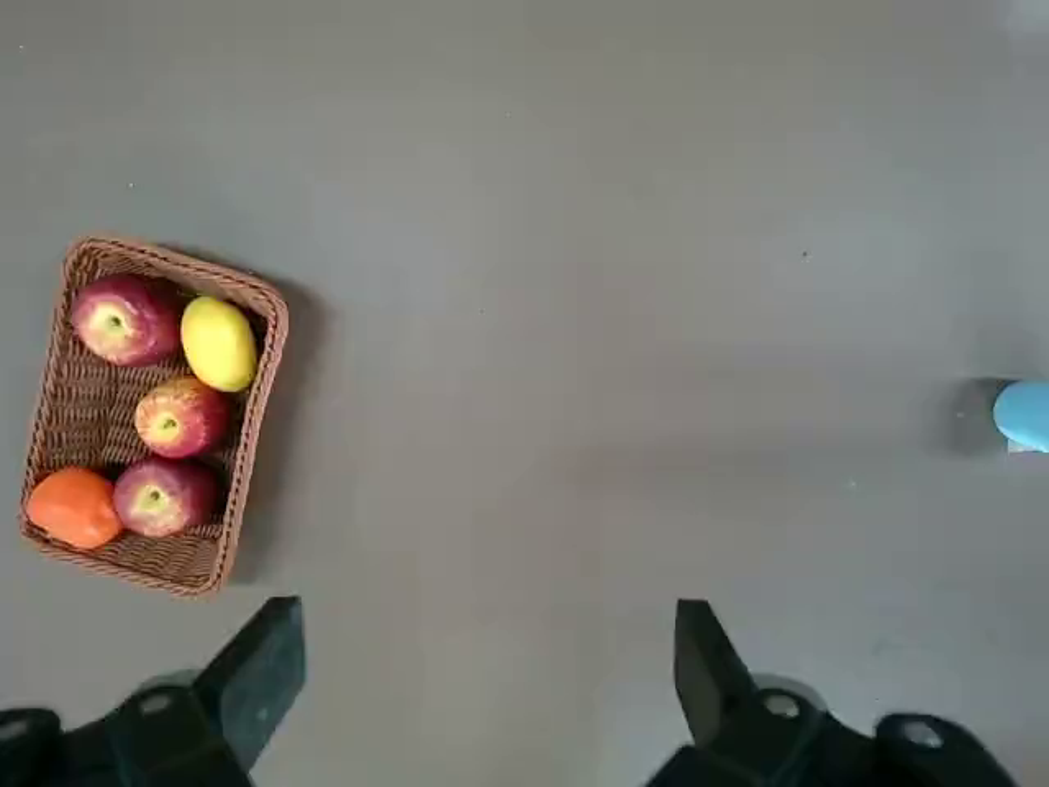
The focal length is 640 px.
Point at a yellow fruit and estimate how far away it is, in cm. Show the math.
Pixel: (220, 343)
Edge pixels: (219, 300), (219, 391)
Size in pixels = 391 - 300 = 91 px
Actual size: about 7.9 cm
Depth = focal length * actual size / size in pixels = 640 * 7.9 / 91 = 55.6 cm
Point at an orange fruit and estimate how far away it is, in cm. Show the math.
Pixel: (72, 507)
Edge pixels: (62, 542), (96, 473)
Size in pixels = sqrt((96 - 62)^2 + (542 - 473)^2) = 77 px
Actual size: about 6.7 cm
Depth = focal length * actual size / size in pixels = 640 * 6.7 / 77 = 55.7 cm
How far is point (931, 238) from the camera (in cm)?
58.1
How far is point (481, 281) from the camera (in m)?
0.593
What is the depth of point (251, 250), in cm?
59.1
